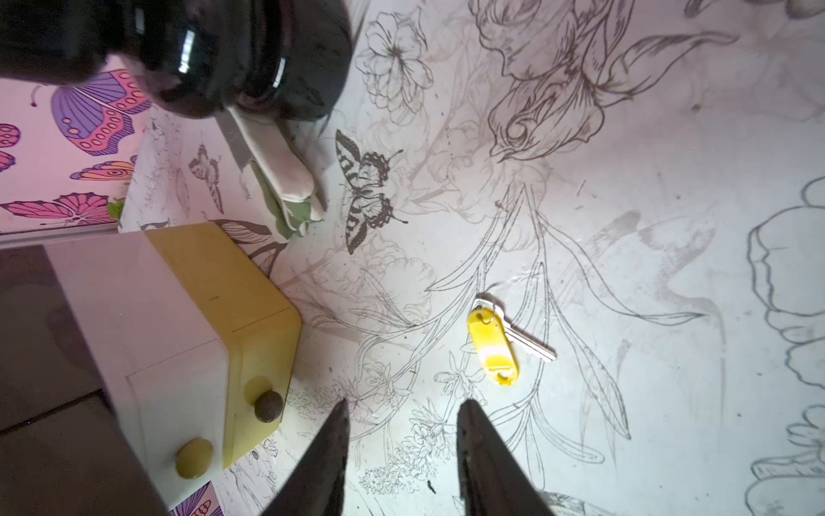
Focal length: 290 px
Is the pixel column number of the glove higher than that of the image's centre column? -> No.
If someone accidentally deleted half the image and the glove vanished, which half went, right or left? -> Left.
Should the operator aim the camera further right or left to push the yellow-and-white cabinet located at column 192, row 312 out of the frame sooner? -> Right.
